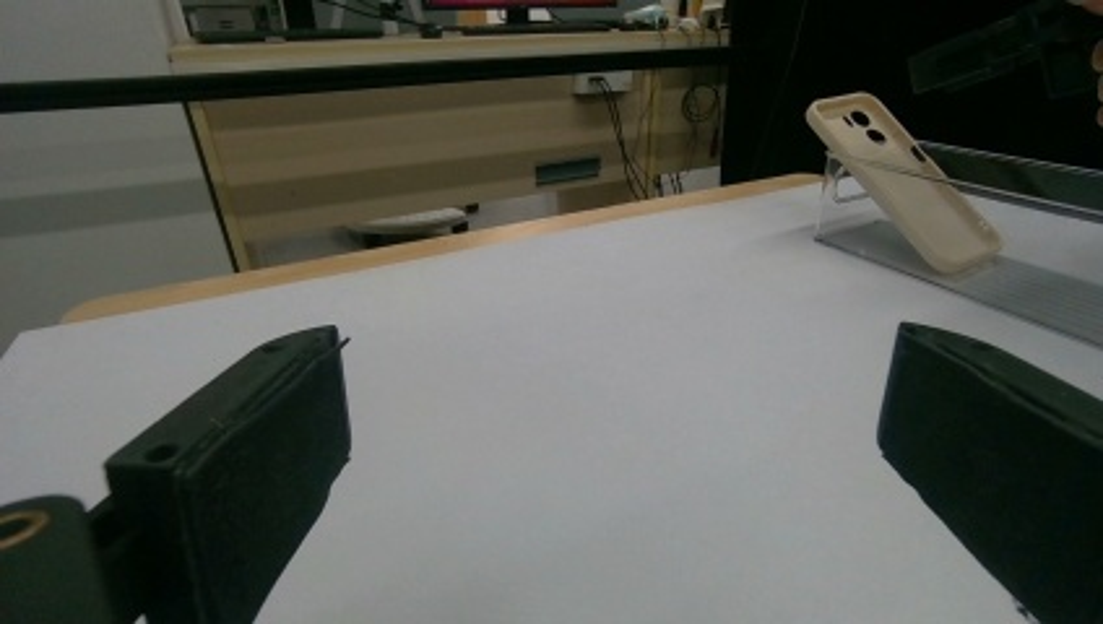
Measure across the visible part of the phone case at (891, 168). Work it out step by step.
Physical size ≈ 17.1 cm
Edges: (828, 98), (976, 263)
Apparent size = √((976 − 828)² + (263 − 98)²) = 222 px
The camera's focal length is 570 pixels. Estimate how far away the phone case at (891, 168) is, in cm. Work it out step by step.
Depth = focal length × physical size ÷ apparent size = 570 × 17.1 ÷ 222 = 43.9 cm
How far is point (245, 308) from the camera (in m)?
0.382
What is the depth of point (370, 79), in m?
1.017
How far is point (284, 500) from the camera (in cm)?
7.2
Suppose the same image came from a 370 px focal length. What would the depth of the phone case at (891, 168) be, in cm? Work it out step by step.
Depth = focal length × physical size ÷ apparent size = 370 × 17.1 ÷ 222 = 28.5 cm
